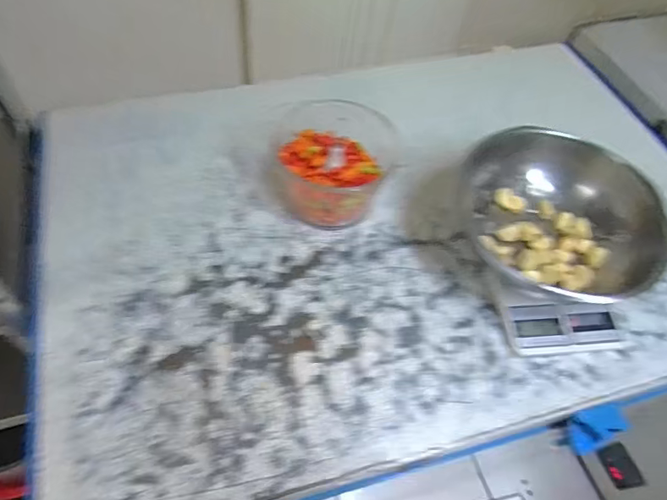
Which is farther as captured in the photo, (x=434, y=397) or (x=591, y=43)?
(x=591, y=43)

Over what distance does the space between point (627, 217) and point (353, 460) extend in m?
0.466

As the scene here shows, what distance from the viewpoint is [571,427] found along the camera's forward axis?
609 millimetres

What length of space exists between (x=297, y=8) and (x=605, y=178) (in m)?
0.677

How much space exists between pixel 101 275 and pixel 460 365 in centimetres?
48.1

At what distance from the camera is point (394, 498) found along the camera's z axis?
4.300 ft

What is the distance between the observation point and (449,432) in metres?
0.555

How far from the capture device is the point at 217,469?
50.4cm

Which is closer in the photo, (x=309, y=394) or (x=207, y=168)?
(x=309, y=394)

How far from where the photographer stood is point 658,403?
1.099 meters

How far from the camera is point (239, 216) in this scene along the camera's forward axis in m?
0.694

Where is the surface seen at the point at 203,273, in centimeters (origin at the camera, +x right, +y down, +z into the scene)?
(-17.9, 3.3, 63.4)

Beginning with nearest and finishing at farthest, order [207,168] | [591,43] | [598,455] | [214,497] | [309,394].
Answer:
[214,497] < [309,394] < [207,168] < [591,43] < [598,455]

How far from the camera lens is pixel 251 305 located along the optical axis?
0.614 m

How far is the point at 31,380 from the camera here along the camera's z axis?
0.535 m

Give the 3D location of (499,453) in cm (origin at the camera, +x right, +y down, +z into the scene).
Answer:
(45.5, 56.1, 133.9)

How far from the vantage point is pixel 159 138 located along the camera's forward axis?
75.8 centimetres

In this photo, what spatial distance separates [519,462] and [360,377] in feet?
3.247

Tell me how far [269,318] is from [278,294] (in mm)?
37

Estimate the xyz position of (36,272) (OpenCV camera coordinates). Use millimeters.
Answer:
(-393, 30, 599)

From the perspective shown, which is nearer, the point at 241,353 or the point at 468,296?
the point at 241,353

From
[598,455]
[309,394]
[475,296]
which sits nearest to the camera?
[309,394]

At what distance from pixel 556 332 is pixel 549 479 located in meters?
0.895
